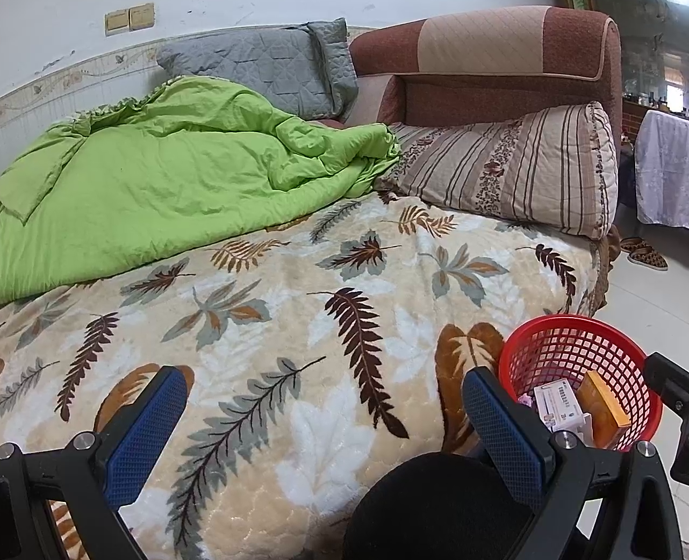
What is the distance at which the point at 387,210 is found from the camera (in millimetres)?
729

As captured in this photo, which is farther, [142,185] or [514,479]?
[142,185]

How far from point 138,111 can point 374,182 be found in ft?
2.459

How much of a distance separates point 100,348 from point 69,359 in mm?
55

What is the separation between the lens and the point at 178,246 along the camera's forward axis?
24.52 inches

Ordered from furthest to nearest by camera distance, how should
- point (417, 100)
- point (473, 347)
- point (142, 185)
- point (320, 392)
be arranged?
point (417, 100) → point (142, 185) → point (473, 347) → point (320, 392)

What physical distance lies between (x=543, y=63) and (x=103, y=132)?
3.727ft

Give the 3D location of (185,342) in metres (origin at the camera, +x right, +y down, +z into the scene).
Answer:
(-0.203, 0.082, 0.385)

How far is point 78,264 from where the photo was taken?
52.2 cm

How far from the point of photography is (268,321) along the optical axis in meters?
0.415

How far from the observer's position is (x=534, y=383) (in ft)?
1.273

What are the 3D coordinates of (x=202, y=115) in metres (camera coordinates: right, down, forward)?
(-0.385, -0.454, 0.768)

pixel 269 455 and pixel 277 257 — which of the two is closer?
pixel 269 455

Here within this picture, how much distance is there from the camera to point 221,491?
0.217 meters

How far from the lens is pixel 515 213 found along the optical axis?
0.595m

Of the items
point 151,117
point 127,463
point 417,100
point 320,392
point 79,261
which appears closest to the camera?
point 127,463

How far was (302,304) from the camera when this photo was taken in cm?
43.8

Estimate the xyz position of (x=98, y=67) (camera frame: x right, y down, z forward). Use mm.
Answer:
(-764, -669, 656)

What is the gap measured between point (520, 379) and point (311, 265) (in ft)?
1.190

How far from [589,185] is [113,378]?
2.687 ft

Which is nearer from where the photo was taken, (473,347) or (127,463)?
(127,463)

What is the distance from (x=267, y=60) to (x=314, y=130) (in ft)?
1.079

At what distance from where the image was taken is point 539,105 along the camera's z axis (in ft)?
2.131
